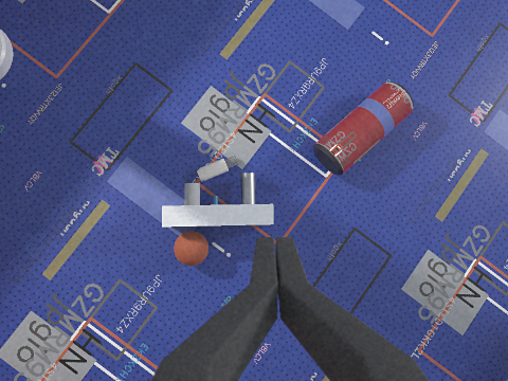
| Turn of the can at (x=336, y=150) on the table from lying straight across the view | 41° |
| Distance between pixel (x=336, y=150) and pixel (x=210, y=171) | 0.162 metres |
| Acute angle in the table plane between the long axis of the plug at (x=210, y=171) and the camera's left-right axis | 24° |
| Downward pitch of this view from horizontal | 84° |
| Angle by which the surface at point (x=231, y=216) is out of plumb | 90° |
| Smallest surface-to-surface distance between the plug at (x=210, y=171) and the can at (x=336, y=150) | 0.100 metres |
